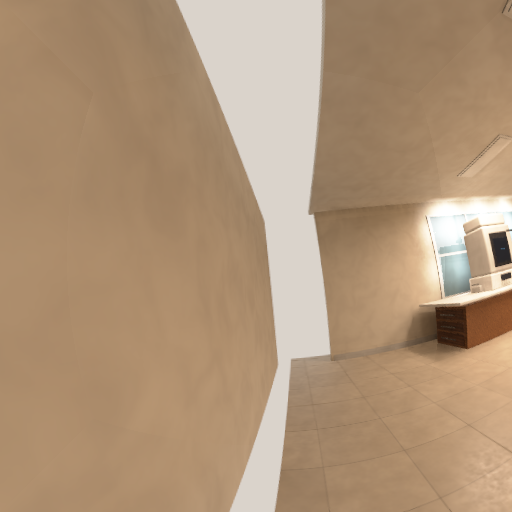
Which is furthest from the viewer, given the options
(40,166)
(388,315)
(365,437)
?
(388,315)

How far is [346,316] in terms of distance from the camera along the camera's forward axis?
430.0cm

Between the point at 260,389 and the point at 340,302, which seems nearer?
the point at 260,389

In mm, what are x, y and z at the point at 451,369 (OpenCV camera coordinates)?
(2551, 1481, 2159)

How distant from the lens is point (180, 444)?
24.68 inches

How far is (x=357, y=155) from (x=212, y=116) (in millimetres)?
2106

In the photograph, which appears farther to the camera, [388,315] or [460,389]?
[388,315]

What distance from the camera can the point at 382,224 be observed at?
452.7 centimetres

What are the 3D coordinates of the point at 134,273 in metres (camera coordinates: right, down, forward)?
(-0.337, 0.049, 0.609)

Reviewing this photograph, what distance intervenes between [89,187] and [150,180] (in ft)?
0.99

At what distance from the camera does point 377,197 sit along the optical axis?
419.0cm

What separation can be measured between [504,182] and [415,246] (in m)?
2.92

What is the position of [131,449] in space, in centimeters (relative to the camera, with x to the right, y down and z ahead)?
(-31.2, 48.5, 40.7)

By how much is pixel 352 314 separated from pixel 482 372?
107.73 inches

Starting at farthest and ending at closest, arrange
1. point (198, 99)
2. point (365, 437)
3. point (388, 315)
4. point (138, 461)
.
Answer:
point (388, 315) > point (365, 437) > point (198, 99) > point (138, 461)

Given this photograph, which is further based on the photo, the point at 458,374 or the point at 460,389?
the point at 458,374

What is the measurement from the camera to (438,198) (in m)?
4.21

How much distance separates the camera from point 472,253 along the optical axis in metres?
3.40

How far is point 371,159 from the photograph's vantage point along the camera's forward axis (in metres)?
2.92

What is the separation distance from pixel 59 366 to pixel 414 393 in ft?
9.69

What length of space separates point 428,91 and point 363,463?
3264mm

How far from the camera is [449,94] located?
152.7 centimetres

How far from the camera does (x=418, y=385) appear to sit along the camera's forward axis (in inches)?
82.36
